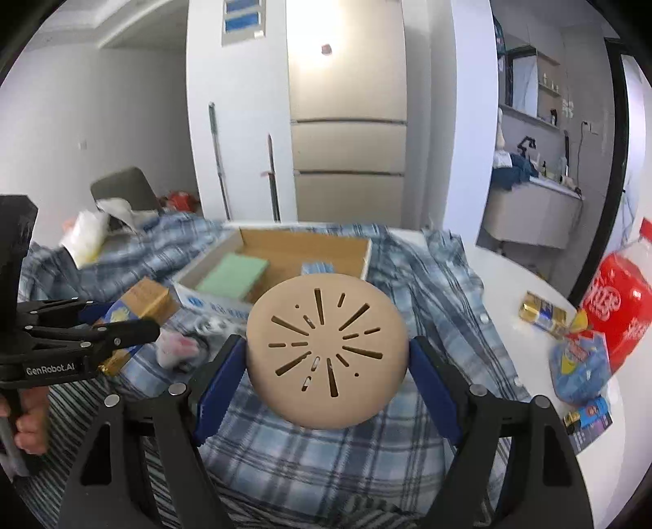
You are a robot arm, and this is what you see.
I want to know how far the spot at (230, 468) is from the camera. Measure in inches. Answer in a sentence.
In camera coordinates, the spot at (230, 468) has a depth of 5.9 in.
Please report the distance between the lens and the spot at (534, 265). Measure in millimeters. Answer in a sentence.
Seen from the camera, the spot at (534, 265) lies at a depth of 1651 mm.
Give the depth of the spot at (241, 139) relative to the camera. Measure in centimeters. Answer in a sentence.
Measured from the camera, the spot at (241, 139) is 151.0 cm away.
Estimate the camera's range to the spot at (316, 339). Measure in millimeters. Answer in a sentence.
The depth of the spot at (316, 339) is 110 mm.
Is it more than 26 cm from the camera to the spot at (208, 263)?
yep
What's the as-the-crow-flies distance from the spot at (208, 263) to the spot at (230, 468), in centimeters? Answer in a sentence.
Going straight from the spot at (208, 263) to the spot at (230, 468) covers 30.0 cm.
